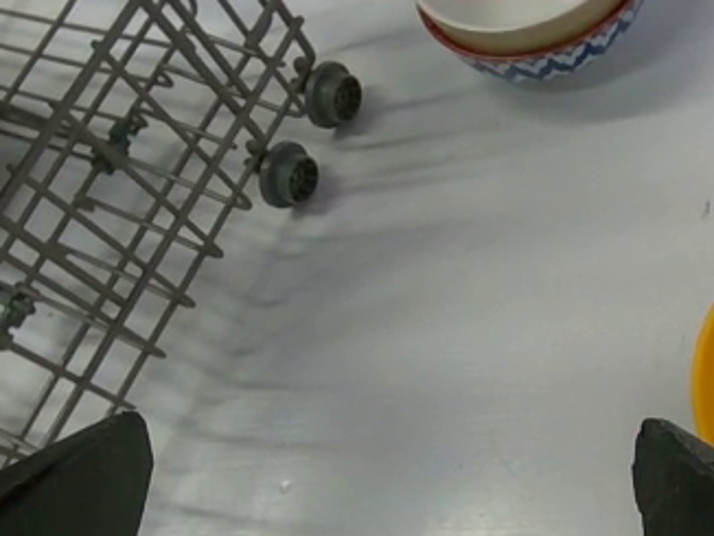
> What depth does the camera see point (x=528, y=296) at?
40.0 cm
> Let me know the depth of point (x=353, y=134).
48.6 cm
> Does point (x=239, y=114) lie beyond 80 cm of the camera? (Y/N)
N
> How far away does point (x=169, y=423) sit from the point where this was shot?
45.1 cm
